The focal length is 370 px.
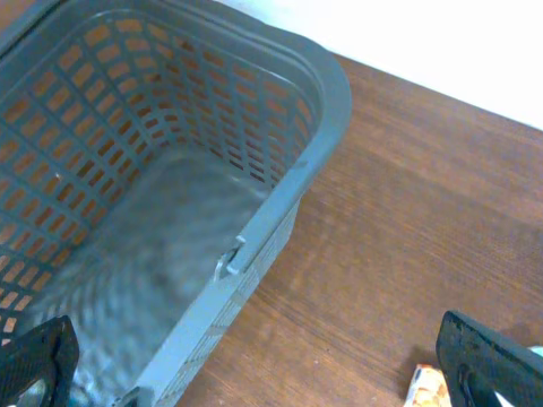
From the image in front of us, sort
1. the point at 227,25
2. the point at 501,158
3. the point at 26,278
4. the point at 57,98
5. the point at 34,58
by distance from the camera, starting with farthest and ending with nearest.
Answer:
the point at 501,158, the point at 26,278, the point at 57,98, the point at 34,58, the point at 227,25

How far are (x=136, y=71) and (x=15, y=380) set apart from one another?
1.329 feet

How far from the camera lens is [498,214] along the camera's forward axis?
1.646 feet

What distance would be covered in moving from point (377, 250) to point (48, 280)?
1.435 ft

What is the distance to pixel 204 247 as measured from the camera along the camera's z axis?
0.49 m

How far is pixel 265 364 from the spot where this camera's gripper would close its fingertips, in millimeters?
396

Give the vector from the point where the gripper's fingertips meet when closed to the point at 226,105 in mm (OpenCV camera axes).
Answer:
(-44, -138, 293)

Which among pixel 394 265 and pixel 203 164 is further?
pixel 203 164

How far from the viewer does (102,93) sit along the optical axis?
1.326 ft

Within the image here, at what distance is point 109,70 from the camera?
40.3cm

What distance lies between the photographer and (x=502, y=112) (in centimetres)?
55.7

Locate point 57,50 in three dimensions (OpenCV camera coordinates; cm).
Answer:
(-20.5, -14.7, 34.3)

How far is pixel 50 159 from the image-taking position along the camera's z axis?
0.39 m

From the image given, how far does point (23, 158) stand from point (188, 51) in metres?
0.20

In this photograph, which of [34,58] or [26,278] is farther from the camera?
[26,278]

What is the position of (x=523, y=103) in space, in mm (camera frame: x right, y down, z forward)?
(355, -141, 525)

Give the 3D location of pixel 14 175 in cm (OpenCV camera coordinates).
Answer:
(-26.1, -2.8, 36.2)

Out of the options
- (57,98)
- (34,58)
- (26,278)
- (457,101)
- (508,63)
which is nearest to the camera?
(34,58)

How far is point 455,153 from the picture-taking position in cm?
54.3

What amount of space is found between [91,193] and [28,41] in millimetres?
197

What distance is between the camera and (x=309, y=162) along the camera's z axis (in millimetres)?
236

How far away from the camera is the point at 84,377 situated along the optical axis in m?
0.43

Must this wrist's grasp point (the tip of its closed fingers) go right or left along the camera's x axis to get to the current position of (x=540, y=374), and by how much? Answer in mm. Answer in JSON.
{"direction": "right", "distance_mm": 51}

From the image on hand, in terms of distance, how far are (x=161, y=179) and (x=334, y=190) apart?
0.823 ft

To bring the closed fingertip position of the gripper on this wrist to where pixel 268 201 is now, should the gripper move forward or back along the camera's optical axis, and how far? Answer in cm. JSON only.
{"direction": "forward", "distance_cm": 13.0}

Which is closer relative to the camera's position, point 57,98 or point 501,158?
point 57,98

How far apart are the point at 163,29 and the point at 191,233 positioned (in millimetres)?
254
